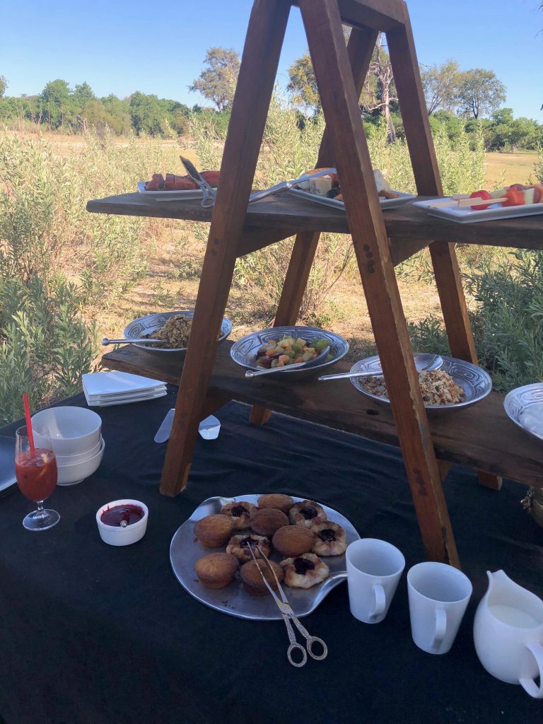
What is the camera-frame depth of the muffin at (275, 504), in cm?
120.3
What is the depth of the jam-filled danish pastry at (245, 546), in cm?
106.2
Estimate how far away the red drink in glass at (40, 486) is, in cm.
117.4
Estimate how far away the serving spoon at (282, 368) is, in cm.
125.0
